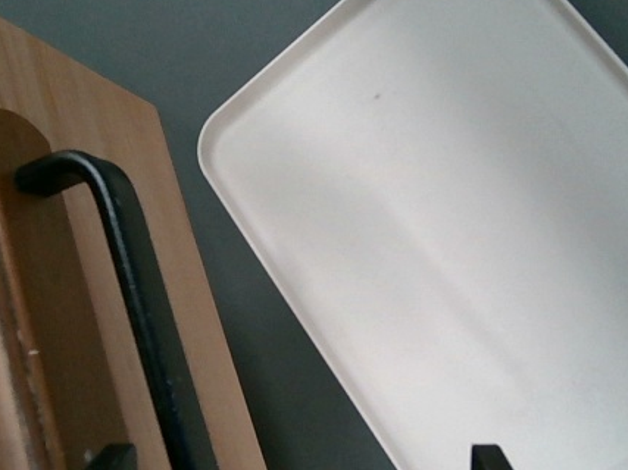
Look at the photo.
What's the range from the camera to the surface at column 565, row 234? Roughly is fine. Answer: about 36 cm
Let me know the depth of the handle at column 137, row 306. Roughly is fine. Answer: about 15 cm
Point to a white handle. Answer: white handle not found
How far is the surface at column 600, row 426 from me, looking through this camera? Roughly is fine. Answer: about 34 cm
